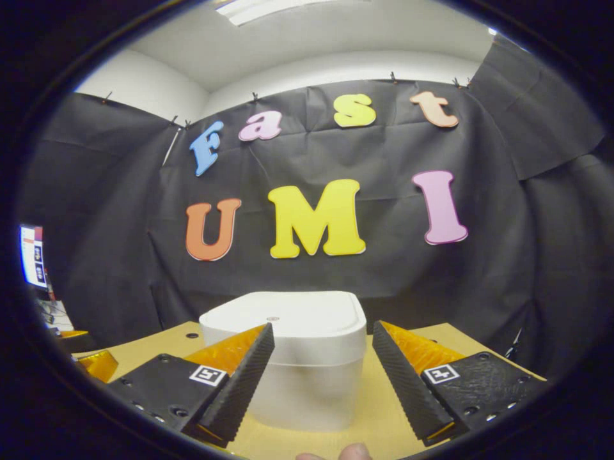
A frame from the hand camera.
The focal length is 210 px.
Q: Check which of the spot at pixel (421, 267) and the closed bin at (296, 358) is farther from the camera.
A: the spot at pixel (421, 267)
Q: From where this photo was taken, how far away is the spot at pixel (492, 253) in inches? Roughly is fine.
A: 20 inches
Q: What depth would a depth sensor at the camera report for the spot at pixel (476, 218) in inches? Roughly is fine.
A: 21 inches
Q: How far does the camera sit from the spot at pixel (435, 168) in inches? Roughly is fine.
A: 24 inches
